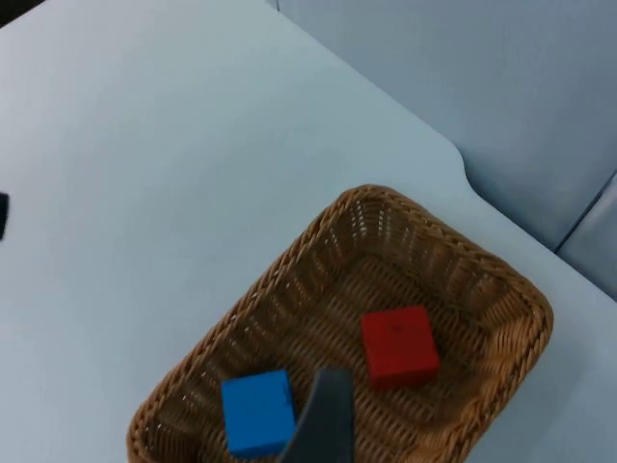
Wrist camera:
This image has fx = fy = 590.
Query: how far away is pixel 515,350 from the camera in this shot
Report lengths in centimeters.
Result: 43.5 centimeters
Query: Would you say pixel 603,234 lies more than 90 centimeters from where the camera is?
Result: nope
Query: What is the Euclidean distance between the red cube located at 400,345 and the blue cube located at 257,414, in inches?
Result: 4.5 inches
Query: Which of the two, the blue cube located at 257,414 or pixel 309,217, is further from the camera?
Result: pixel 309,217
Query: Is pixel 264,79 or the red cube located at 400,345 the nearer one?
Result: the red cube located at 400,345
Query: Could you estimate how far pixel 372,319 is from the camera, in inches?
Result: 17.5 inches
